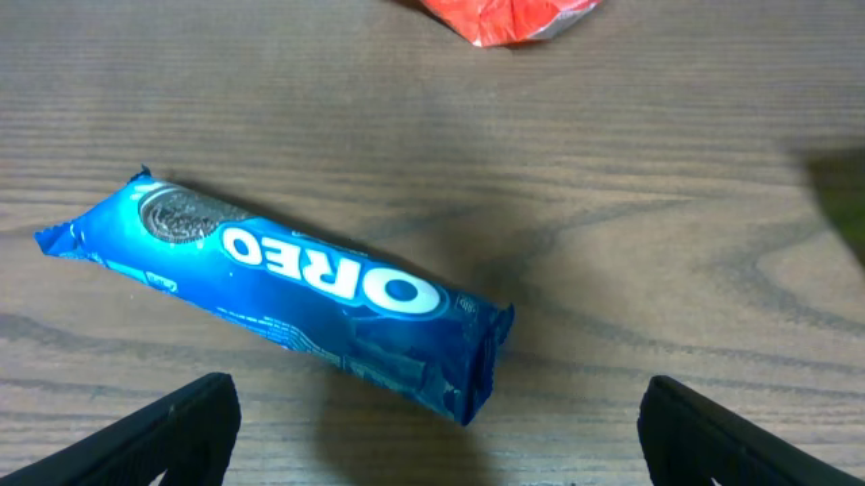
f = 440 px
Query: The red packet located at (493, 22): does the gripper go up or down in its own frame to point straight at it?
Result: up
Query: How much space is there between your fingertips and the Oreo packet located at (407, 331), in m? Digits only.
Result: 0.06
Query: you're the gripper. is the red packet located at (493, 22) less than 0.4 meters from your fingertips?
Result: yes
